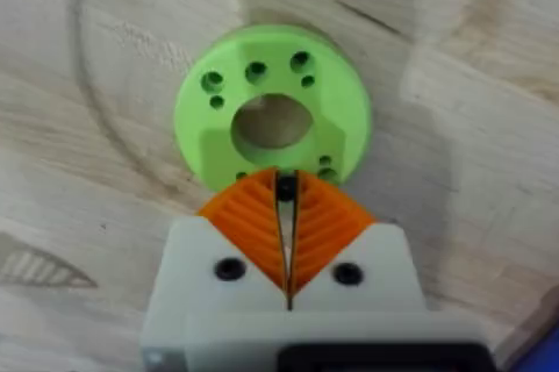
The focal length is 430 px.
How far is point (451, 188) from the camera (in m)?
0.229
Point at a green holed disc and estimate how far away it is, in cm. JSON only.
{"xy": [269, 59], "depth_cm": 17.3}
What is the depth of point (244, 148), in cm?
20.4
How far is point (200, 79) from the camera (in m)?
0.178
